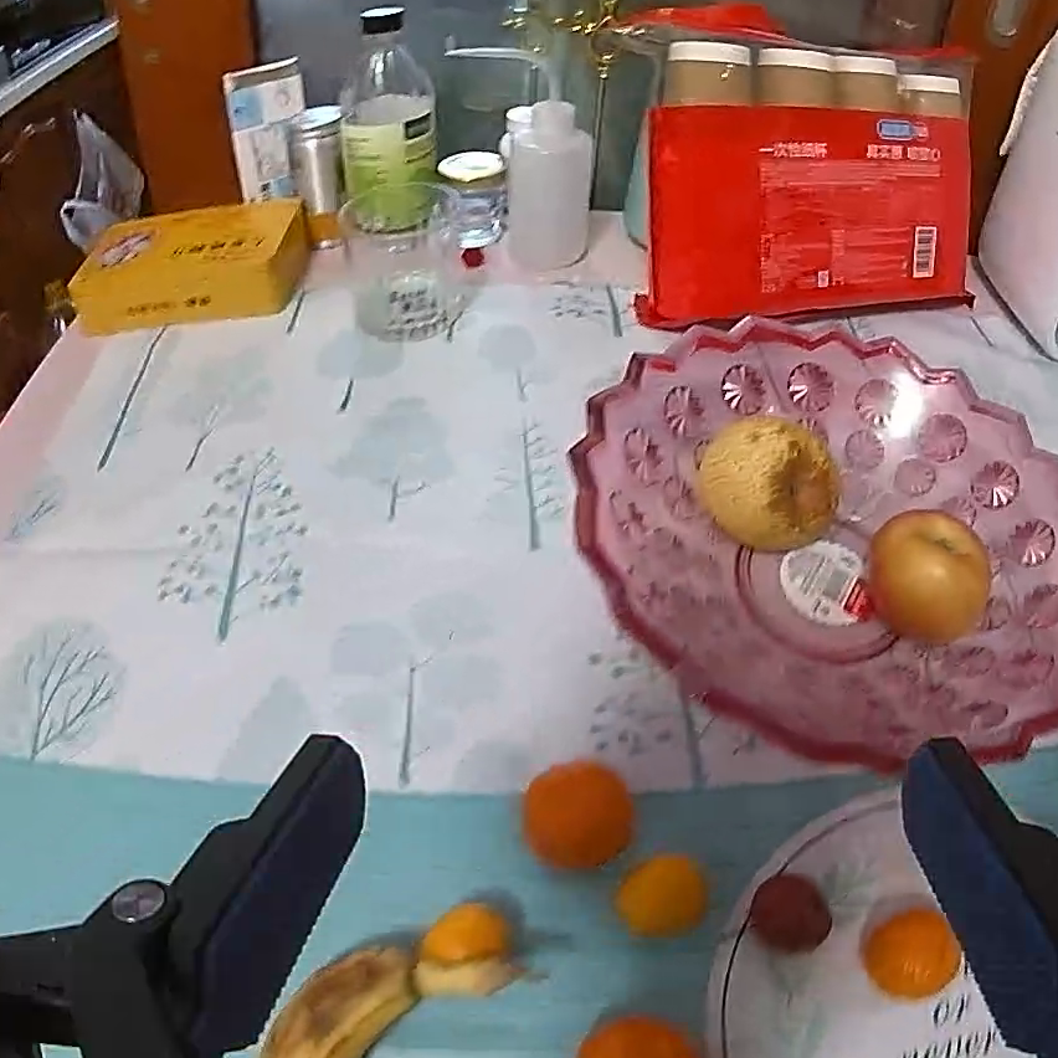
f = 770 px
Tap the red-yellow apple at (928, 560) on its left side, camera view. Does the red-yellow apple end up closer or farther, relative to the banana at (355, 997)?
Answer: farther
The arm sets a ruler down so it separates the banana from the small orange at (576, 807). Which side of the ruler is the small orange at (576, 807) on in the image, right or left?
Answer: right
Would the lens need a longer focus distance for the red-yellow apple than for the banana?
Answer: yes
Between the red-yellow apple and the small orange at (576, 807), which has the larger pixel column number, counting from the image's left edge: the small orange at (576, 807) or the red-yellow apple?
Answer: the red-yellow apple
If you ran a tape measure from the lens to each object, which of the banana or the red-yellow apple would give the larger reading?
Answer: the red-yellow apple
